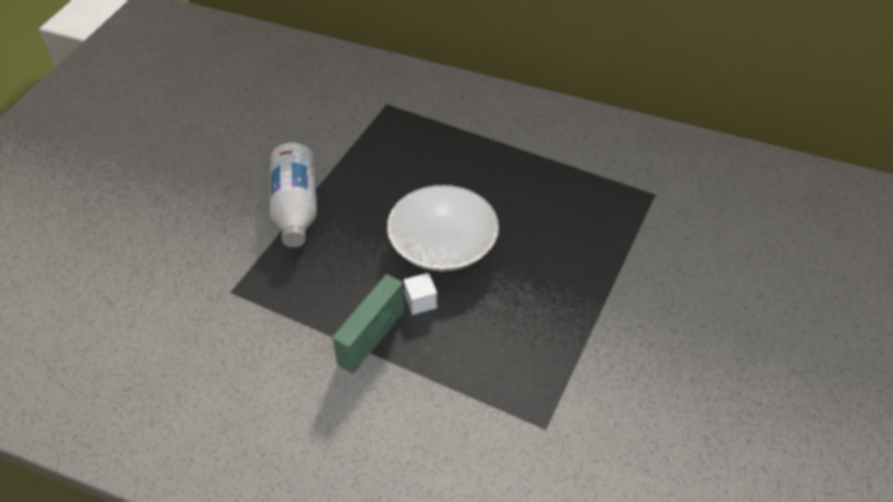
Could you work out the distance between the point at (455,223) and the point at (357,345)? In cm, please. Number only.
26

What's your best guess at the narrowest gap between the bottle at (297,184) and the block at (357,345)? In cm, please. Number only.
14

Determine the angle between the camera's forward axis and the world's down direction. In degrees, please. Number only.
40

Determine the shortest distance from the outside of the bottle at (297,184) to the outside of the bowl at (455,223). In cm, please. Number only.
10

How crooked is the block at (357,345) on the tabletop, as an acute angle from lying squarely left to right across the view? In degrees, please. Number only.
58

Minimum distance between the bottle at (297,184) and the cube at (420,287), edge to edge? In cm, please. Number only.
15

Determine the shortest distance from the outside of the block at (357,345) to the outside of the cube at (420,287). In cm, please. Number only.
1

